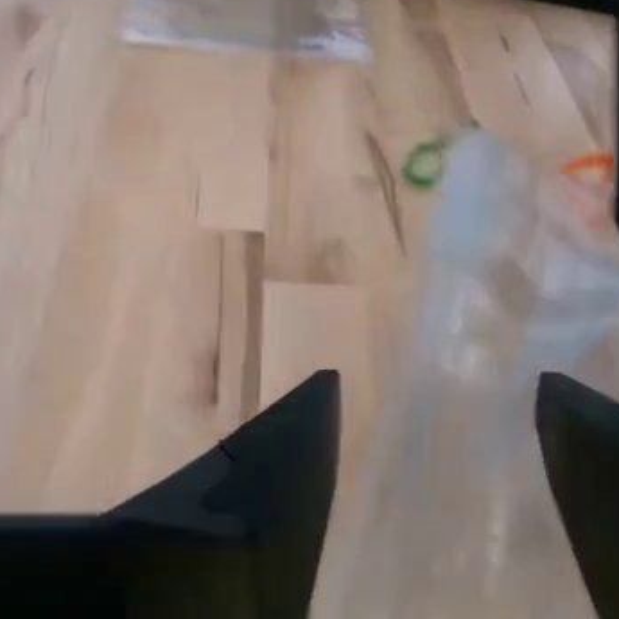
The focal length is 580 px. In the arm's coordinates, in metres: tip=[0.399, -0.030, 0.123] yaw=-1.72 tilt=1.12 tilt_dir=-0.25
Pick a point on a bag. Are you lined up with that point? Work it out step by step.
Bag: pixel (517, 348)
Going straight down, the gripper lands at: (345, 598)
Offset right in the image ≈ 0.075 m
Offset up in the image ≈ 0.112 m
Image right, in the arm's axes = (cos(yaw), sin(yaw)) = (cos(-1.72), sin(-1.72)) = (-0.149, -0.989)
Image up, in the arm's axes = (-sin(yaw), cos(yaw)) = (0.989, -0.149)
Move = offset right × image right + offset up × image up = 0.075 × (-0.149, -0.989) + 0.112 × (0.989, -0.149) = (0.100, -0.091) m
Target = tip + move = (0.399, -0.030) + (0.100, -0.091) = (0.499, -0.121) m
Distance to move = √(0.100² + (-0.091)²) = 0.135 m
Lined up (within 0.02 m)? 0.135 ≥ 0.02, so no
